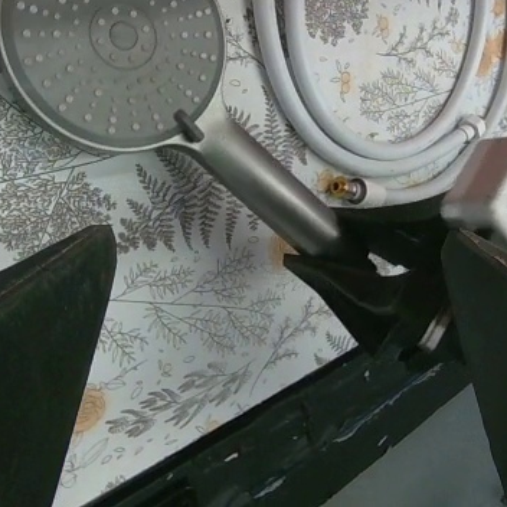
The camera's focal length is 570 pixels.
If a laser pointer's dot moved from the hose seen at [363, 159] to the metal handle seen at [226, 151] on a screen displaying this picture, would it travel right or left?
Left.
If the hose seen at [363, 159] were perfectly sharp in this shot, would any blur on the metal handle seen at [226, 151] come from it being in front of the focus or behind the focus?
In front of the focus.
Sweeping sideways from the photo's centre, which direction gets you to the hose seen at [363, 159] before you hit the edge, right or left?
Right.
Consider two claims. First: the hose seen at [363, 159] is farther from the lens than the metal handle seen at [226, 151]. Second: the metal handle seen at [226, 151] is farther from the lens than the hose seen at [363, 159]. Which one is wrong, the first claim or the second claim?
The second claim.
